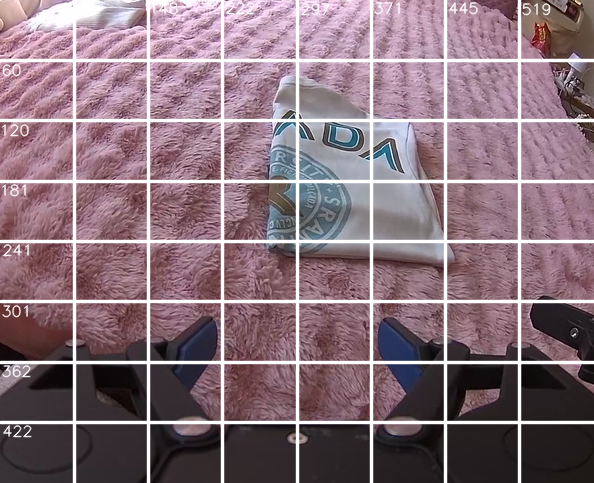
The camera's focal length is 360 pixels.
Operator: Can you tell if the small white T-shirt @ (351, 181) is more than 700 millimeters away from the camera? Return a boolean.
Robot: False
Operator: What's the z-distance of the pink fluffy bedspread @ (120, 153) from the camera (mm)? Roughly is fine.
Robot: 438 millimeters.
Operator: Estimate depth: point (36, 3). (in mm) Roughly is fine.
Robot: 668 millimeters.
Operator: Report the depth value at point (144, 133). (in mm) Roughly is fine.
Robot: 471 millimeters.
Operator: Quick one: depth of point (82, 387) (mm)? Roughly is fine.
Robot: 67 millimeters.
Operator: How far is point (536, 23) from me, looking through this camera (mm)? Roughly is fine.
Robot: 1440 millimeters.
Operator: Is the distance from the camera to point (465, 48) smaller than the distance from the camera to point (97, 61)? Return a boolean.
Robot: False
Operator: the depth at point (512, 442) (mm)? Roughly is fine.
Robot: 49 millimeters.
